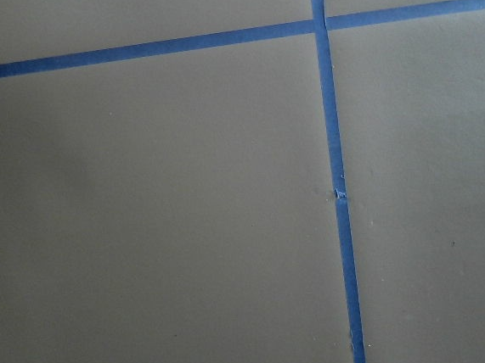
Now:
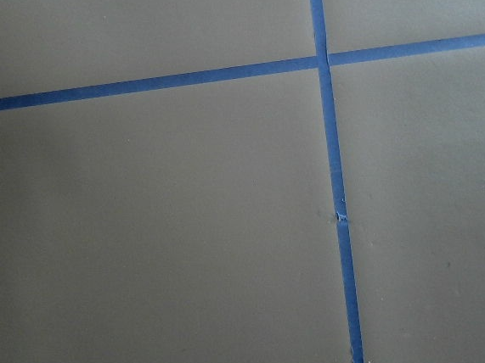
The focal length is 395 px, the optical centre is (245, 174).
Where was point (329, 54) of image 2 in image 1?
[327, 18]
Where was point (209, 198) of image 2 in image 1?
[199, 176]
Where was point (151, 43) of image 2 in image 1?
[133, 7]
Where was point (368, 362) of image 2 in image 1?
[367, 345]
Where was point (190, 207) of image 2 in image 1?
[179, 185]
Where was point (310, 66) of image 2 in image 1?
[306, 31]
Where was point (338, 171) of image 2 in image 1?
[337, 145]
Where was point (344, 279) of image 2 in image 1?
[343, 259]
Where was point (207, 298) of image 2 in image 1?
[198, 281]
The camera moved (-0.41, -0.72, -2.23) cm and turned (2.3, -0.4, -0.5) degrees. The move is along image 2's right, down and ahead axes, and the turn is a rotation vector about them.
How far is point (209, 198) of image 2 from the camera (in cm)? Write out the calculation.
Match in image 1: (199, 176)
Lens distortion: small
Corrected for the turn = (199, 176) rotated by (-2.3, 0.4, 0.5) degrees = (202, 191)
Shift in x = 202 − 209 = -7 px, too small to triangulate
Estimated depth ≈ 33.8 cm
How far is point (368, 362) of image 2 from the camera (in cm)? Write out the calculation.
Match in image 1: (367, 345)
Lens distortion: small
Corrected for the turn = (367, 345) rotated by (-2.3, 0.4, 0.5) degrees = (371, 366)
Shift in y = 366 − 362 = 4 px, too small to triangulate
Estimated depth ≈ 34.9 cm
